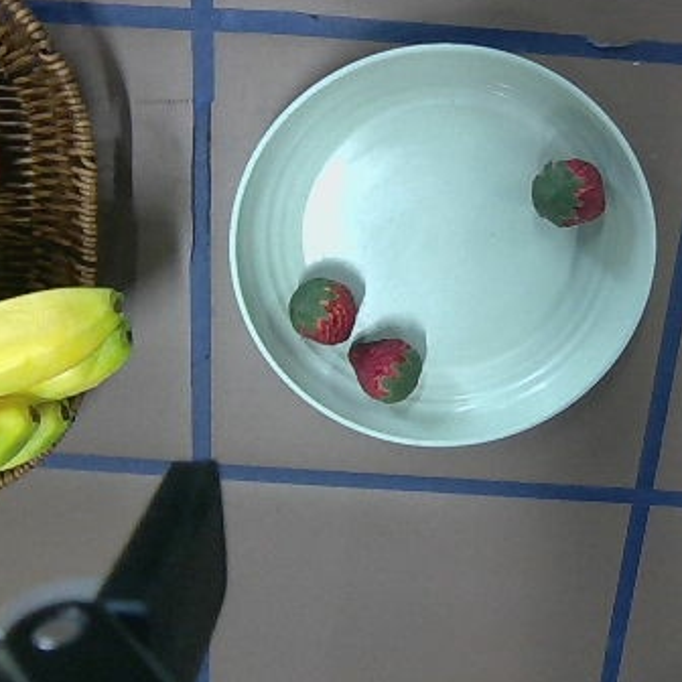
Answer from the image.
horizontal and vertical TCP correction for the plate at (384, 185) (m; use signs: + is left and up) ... 0.044, 0.005
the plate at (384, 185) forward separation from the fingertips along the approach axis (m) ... 0.296
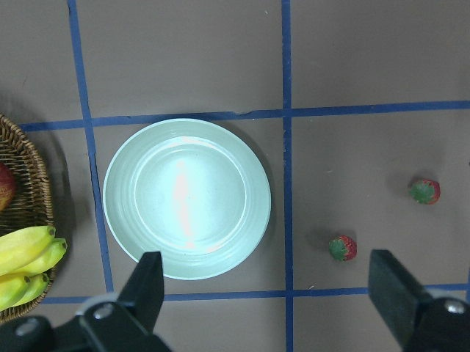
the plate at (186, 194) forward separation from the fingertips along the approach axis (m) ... 0.260
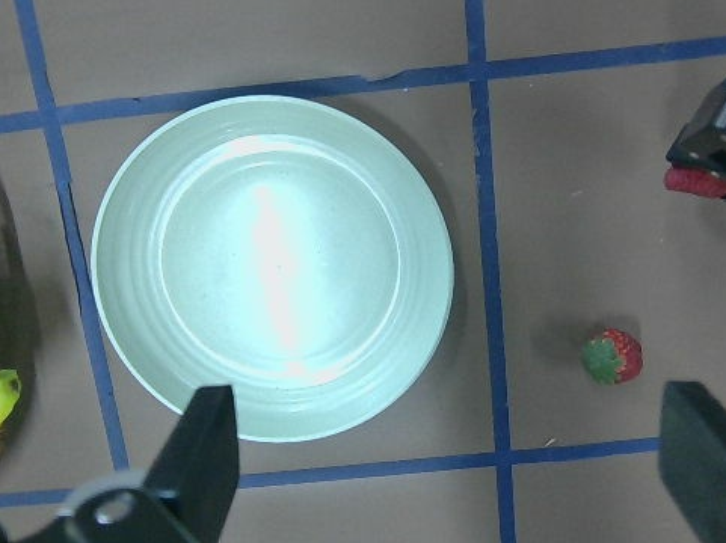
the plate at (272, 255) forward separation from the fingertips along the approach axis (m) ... 0.243
